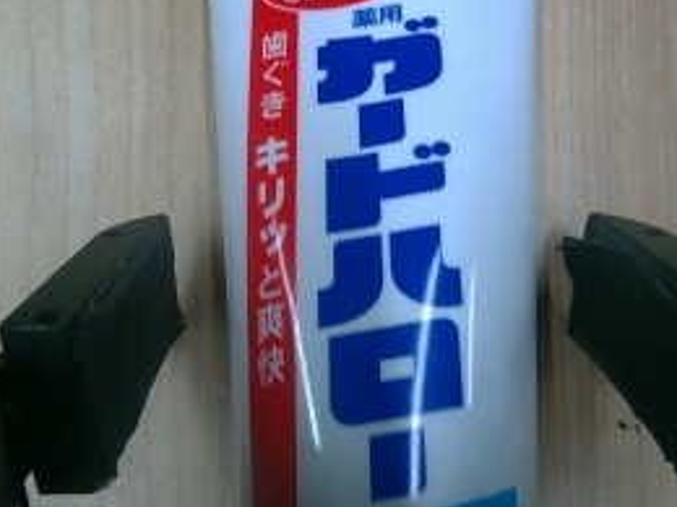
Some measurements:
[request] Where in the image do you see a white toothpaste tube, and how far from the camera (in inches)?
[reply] (381, 258), 3.3 in
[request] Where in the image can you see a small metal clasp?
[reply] I'd need a view that shows the small metal clasp, and this one doesn't.
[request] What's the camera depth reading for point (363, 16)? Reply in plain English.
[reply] Point (363, 16) lies at roughly 3.5 in from the camera.
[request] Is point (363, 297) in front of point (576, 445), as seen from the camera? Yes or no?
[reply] Yes.
